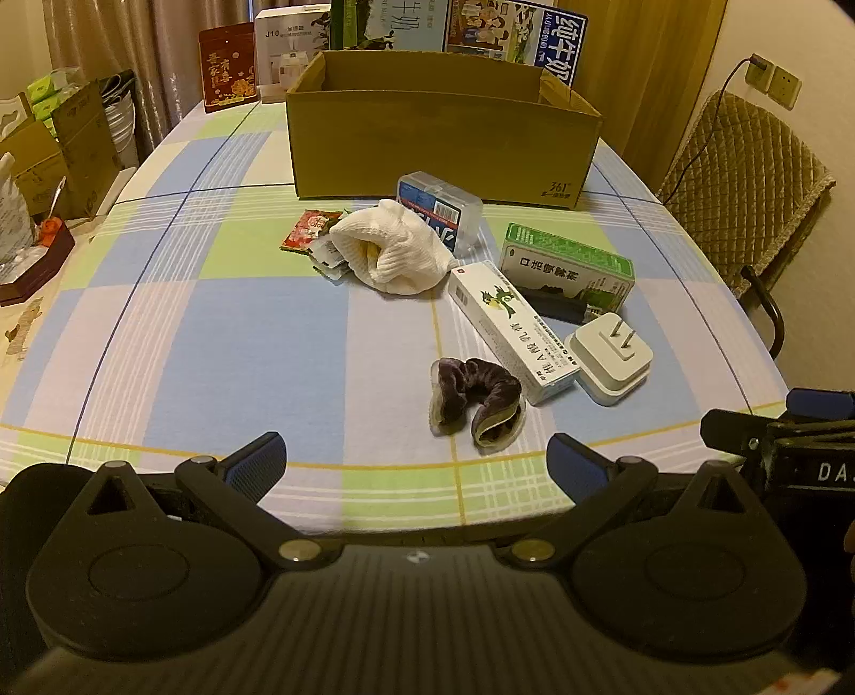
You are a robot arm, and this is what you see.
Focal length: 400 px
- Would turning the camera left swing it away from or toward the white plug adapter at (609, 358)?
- away from
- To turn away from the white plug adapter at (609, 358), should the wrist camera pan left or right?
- left
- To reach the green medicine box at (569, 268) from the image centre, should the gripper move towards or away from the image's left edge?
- away from
